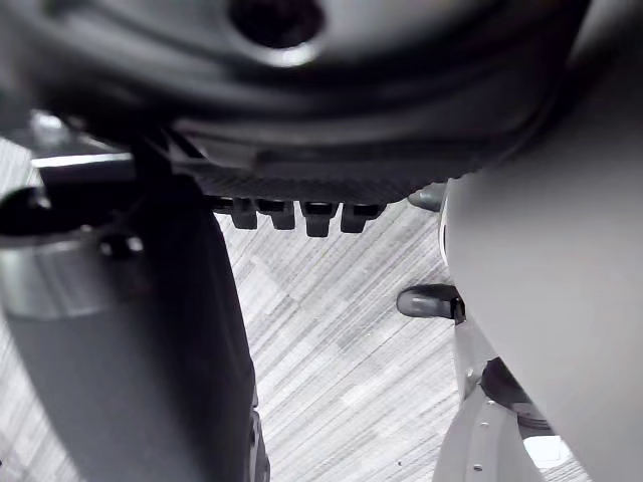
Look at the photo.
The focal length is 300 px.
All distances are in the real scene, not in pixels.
Measure the point at 506,255 to the point at 511,25, straight line. Tell me briefly.
Answer: Close to 5.9 cm.
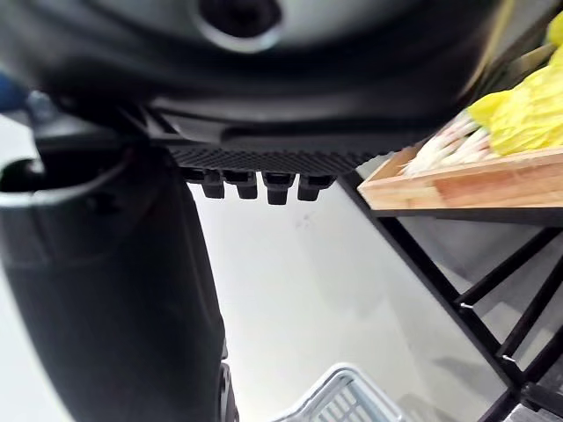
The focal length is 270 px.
Measure the point at 449,325 to the point at 207,319, straight line. Tell me briefly.
Answer: Close to 80.4 cm.
